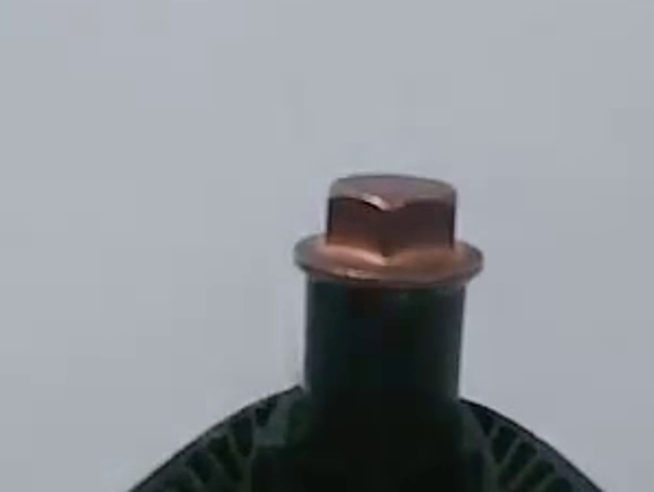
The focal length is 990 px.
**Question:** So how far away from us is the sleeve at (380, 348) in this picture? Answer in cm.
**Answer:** Roughly 10.9 centimeters.

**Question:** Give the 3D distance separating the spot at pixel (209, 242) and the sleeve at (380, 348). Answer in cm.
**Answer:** Roughly 33.2 centimeters.

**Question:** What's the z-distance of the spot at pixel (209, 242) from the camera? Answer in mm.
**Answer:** Roughly 436 millimeters.

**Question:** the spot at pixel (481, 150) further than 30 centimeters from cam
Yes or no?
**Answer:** Yes.

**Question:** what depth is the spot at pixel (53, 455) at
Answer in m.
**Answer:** Roughly 0.472 meters.

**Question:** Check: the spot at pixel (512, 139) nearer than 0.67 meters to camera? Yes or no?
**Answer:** Yes.

